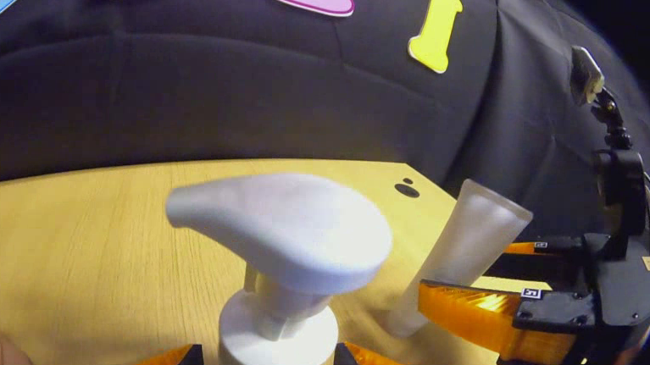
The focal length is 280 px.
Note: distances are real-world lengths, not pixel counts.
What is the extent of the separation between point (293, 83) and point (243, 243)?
1.374 feet

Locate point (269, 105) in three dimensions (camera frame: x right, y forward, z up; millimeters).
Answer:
(-86, 433, 147)

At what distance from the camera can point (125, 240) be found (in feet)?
0.804

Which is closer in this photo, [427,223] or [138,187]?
[138,187]

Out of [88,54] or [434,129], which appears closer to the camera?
[88,54]

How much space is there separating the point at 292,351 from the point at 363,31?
50.2 centimetres

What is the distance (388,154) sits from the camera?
673 mm

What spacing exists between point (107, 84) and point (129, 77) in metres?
0.035

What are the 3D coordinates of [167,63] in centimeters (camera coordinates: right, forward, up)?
(-20.2, 30.1, 20.1)

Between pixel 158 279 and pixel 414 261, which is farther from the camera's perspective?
pixel 414 261

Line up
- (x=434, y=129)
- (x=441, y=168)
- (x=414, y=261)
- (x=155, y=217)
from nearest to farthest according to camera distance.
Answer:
(x=155, y=217)
(x=414, y=261)
(x=434, y=129)
(x=441, y=168)

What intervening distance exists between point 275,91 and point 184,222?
40.3cm

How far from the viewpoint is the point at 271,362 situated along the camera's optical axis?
0.077 metres

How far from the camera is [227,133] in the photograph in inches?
17.11

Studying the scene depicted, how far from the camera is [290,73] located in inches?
16.04

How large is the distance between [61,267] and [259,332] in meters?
0.272

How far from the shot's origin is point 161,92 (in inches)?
12.89

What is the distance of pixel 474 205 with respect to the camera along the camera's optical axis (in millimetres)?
162

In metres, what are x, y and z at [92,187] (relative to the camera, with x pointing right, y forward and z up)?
(-0.345, 0.307, 0.009)

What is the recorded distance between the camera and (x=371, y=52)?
0.446 meters

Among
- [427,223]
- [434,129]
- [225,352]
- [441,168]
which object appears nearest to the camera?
[225,352]

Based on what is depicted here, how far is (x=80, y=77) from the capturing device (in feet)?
0.770

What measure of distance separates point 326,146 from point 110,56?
1.439ft
